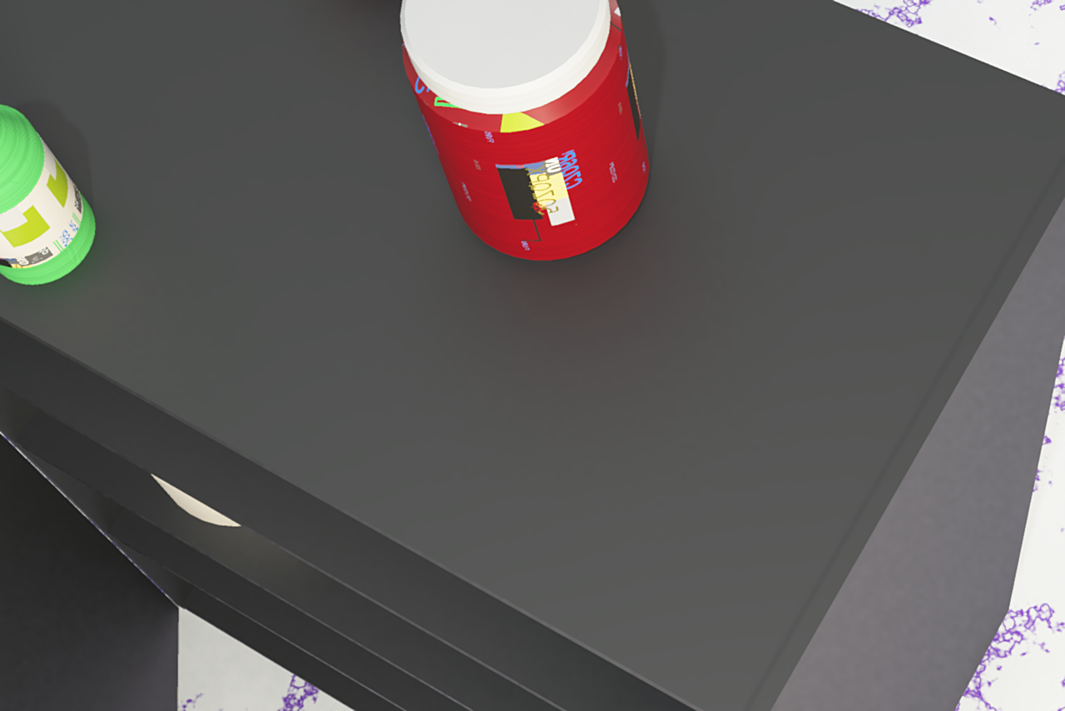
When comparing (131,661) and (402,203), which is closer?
(402,203)

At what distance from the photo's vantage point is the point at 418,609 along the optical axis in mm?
899

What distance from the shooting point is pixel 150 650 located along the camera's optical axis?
4.434 feet

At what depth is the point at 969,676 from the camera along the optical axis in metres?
1.301

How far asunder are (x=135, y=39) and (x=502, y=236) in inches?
8.19

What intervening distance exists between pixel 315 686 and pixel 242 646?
0.218 feet

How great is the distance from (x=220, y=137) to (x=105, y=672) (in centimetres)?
53.1

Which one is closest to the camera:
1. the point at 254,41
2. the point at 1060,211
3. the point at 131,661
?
the point at 1060,211

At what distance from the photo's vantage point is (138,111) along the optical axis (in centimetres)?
84.9

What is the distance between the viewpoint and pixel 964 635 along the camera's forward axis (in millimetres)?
1159

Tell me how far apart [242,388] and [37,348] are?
0.798ft

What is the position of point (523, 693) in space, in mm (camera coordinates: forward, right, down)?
(1036, -5, 176)

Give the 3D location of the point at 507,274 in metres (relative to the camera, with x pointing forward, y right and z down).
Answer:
(0.788, -0.010, -0.032)

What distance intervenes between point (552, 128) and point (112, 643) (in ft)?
2.286

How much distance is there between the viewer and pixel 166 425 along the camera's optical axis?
959mm

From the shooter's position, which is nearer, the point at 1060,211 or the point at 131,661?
the point at 1060,211

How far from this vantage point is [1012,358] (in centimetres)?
83.4

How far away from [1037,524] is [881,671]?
0.488 meters

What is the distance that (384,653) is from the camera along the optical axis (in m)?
1.057

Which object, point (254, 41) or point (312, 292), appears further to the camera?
point (254, 41)

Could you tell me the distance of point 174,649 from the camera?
1.404 m

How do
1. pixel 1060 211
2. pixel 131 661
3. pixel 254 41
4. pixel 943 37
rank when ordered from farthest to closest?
pixel 943 37, pixel 131 661, pixel 254 41, pixel 1060 211

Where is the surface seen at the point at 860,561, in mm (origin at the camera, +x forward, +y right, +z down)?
(725, 120, 75)
